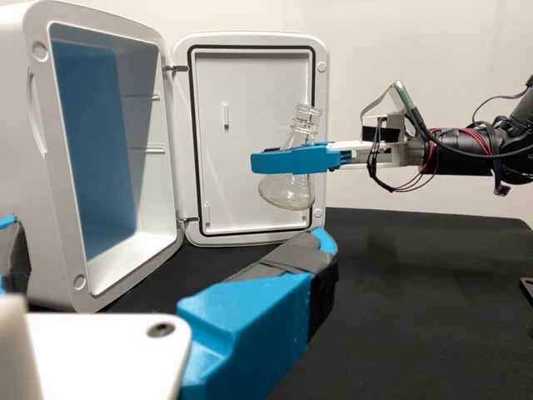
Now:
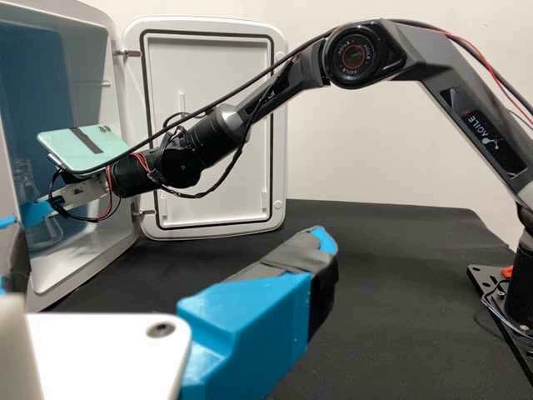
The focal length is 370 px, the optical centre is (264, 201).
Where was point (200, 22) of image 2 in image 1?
[244, 37]
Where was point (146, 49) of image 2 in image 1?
[193, 64]
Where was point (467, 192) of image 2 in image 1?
[517, 201]
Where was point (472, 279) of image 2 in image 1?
[525, 292]
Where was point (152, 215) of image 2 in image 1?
[196, 222]
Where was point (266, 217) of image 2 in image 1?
[306, 225]
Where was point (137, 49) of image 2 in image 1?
[185, 64]
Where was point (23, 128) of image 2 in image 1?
[80, 140]
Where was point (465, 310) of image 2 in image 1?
[518, 325]
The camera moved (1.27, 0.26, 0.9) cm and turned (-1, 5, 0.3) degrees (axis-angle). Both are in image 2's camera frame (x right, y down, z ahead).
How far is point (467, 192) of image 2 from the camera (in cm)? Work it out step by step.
In image 1: (517, 201)
Lens distortion: too large to triangulate
Depth ≈ 81.5 cm
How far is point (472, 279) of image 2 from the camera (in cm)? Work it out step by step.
In image 1: (525, 292)
Lens distortion: too large to triangulate
Depth ≈ 53.0 cm
